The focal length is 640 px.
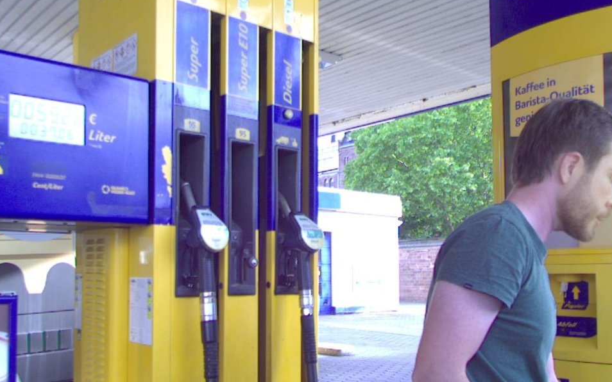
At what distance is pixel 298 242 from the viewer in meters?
1.71

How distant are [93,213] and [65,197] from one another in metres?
0.07

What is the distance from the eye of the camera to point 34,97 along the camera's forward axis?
1255mm

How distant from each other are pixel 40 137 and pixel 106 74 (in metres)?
0.20

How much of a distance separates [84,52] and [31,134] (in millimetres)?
243

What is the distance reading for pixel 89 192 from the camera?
1.30 metres

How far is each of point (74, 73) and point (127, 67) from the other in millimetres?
125

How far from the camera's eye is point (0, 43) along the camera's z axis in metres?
1.23

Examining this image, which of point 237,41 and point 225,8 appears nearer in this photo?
point 225,8

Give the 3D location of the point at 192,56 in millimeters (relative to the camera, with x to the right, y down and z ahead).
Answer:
(-340, -386, 1939)

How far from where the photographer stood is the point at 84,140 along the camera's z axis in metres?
1.54

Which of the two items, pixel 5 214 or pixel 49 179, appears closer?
pixel 5 214

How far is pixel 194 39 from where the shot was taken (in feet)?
5.81

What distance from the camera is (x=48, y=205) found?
1.44 m

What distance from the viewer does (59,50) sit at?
1394 mm

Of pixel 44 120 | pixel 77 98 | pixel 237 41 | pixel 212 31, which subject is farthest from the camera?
pixel 237 41

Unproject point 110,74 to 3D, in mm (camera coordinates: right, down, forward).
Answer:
(-417, -237, 1368)

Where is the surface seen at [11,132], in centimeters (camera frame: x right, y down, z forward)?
(-56, -11, 121)

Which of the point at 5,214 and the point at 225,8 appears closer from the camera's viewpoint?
the point at 5,214

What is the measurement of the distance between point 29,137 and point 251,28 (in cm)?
61

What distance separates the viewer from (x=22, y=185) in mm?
1395

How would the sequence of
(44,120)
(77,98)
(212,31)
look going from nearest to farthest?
1. (44,120)
2. (77,98)
3. (212,31)

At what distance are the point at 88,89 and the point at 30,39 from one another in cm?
16
